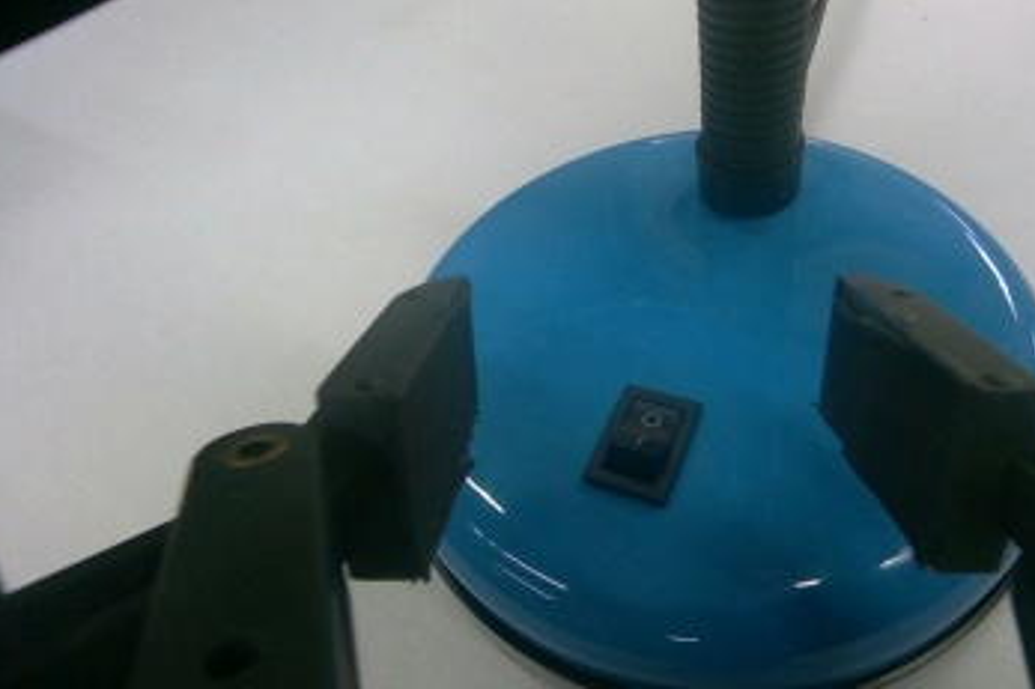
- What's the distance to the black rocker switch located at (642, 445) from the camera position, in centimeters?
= 11.4
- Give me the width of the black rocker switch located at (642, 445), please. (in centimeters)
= 1.4
